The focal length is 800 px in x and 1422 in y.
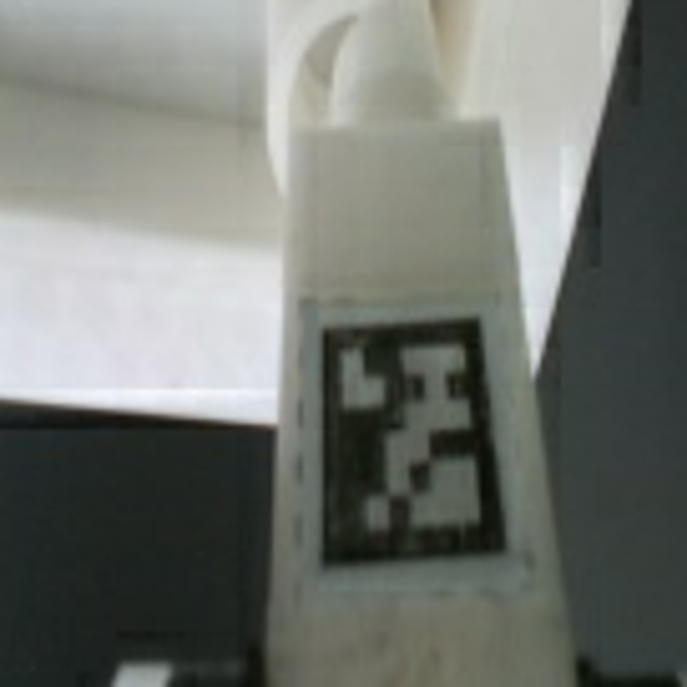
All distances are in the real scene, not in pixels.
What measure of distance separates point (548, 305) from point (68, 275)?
0.096 m

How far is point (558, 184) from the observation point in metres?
0.152

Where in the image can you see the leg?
[411,401]

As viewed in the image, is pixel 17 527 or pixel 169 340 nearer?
pixel 169 340

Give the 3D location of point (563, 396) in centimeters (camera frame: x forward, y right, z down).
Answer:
(21.3, 5.9, 0.8)

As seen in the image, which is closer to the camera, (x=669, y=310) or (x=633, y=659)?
(x=669, y=310)

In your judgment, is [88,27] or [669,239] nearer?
[88,27]

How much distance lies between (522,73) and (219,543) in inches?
4.83

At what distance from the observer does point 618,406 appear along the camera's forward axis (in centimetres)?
21.6

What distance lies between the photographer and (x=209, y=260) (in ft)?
0.513

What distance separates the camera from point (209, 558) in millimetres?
228

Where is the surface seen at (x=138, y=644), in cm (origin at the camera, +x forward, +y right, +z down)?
(24.1, -6.1, 5.0)

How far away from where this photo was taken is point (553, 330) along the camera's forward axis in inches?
8.03

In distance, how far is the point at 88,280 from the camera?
15.6 centimetres

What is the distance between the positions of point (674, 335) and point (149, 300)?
0.134m

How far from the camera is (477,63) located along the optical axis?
141 mm

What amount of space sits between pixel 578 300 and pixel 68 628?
153mm

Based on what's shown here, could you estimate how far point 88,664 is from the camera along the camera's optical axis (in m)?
0.243
